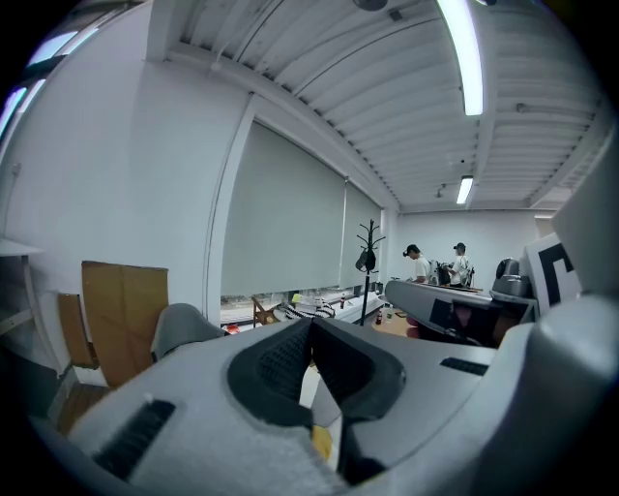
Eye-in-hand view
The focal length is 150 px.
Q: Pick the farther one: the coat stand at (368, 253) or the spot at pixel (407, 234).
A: the spot at pixel (407, 234)
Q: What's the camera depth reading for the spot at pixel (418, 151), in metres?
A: about 1.75 m
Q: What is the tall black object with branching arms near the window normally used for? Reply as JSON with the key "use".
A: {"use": "hanging coats, hats and bags"}
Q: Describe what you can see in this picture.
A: Beyond your grey and black gripper is a white-walled room with a corrugated ceiling, strip lights, large windows with blinds drawn down, a black coat stand, brown panels by the wall, and two people in caps and white shirts in the background.
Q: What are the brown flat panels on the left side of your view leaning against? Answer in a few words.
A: The white wall
